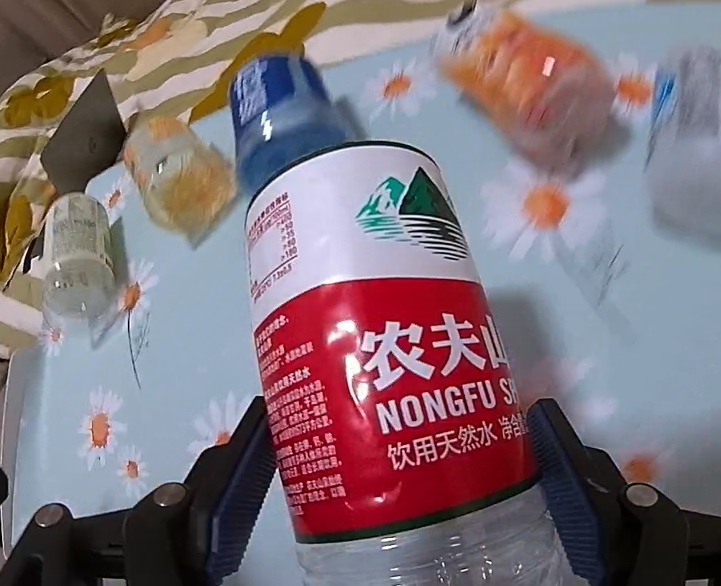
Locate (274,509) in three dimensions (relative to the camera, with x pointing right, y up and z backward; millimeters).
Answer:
(-44, -107, -198)

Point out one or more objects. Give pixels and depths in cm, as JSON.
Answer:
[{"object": "red-and-white labelled cup", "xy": [378, 350], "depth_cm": 8.9}]

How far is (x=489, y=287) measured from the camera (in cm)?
19.3

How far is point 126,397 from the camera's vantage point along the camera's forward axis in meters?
0.27

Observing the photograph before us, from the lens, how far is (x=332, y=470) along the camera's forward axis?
8.5cm

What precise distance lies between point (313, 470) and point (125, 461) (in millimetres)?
235

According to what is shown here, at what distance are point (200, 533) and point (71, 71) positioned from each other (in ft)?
4.97

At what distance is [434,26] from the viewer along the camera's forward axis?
52.8 cm

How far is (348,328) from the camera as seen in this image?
0.09 m

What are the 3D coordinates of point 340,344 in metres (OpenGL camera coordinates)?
(-0.004, -0.011, -0.092)

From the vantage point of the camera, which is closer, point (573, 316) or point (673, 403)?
point (673, 403)

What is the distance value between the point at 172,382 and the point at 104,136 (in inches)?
31.14

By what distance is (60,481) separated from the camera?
280 mm

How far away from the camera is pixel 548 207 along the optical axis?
19.4 centimetres

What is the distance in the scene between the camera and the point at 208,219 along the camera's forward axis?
290 millimetres

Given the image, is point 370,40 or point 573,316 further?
point 370,40

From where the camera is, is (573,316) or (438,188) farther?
(573,316)

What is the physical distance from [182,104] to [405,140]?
70.1 centimetres
